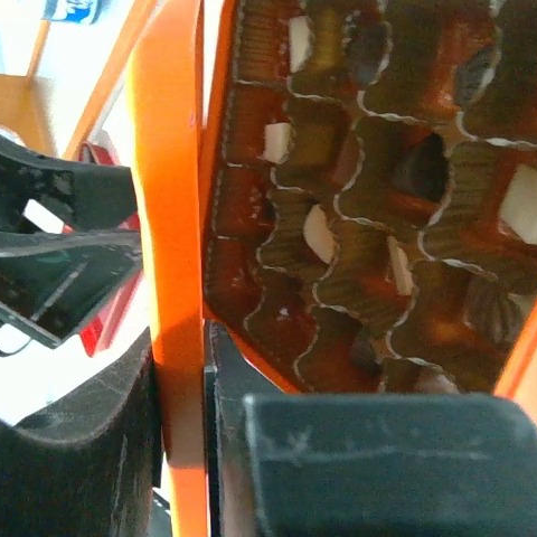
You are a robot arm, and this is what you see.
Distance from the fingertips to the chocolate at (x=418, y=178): 5.2 inches.
